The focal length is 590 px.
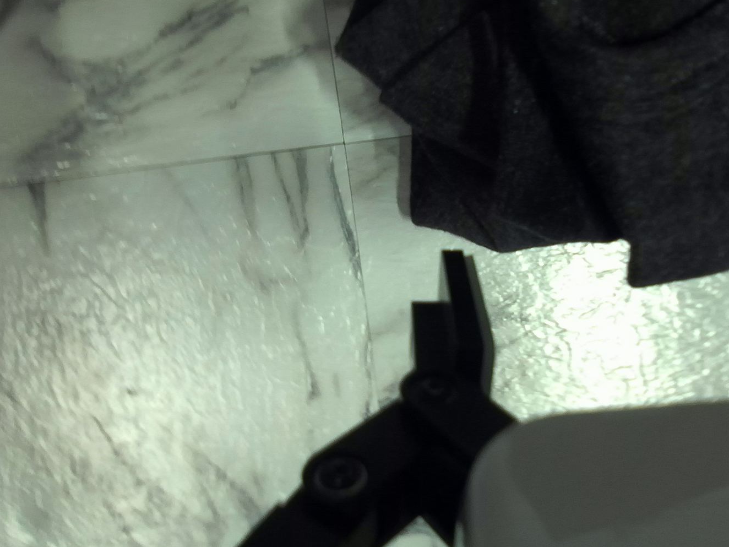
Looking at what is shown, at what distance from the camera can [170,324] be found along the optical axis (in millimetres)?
267

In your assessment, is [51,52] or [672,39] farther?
[51,52]

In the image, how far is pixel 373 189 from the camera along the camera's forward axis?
26.4 centimetres

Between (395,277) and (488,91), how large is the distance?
0.318 feet

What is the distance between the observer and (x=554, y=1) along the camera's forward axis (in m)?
0.185

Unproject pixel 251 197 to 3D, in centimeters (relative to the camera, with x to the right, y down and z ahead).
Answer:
(-4.8, -3.3, 26.1)

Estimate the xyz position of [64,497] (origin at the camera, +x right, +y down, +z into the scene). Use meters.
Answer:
(-0.136, 0.101, 0.276)

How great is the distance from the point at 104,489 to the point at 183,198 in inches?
5.42

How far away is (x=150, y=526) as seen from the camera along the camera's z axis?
0.283 metres

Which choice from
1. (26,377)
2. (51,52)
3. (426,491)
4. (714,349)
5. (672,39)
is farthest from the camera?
(714,349)

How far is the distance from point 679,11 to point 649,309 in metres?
0.143

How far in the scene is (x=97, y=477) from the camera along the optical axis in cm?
27.6

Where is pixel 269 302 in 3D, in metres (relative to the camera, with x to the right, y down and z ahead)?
(-0.042, 0.013, 0.269)

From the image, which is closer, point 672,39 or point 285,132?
point 672,39

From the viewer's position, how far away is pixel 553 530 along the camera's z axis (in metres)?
0.067

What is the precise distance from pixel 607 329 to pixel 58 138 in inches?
10.15

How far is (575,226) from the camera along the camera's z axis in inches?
8.09

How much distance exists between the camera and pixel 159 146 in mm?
254

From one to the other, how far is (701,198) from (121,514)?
0.276 meters

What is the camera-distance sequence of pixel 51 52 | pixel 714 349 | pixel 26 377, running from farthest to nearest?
1. pixel 714 349
2. pixel 26 377
3. pixel 51 52

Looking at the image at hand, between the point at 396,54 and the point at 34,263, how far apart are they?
0.172 m

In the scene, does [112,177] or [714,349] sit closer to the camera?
[112,177]

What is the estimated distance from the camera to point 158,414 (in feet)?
0.898
